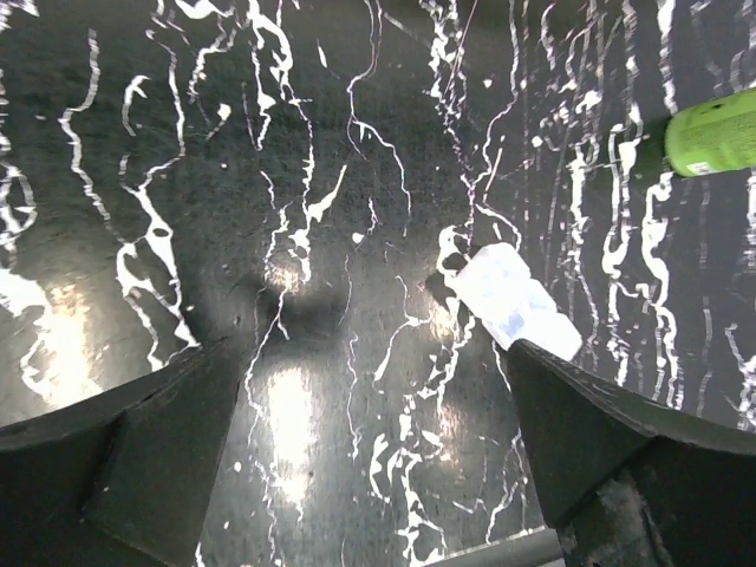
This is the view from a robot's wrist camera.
Are my fingertips within 200 mm of the small green bottle at (710, 138)? No.
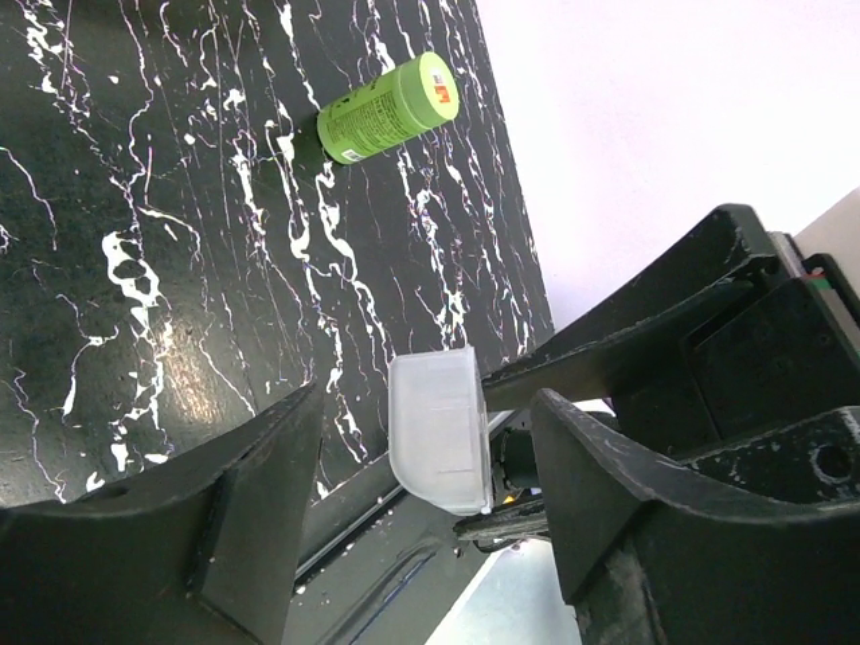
Are my fingertips within 200 mm of the small green bottle at (410, 100)? No.
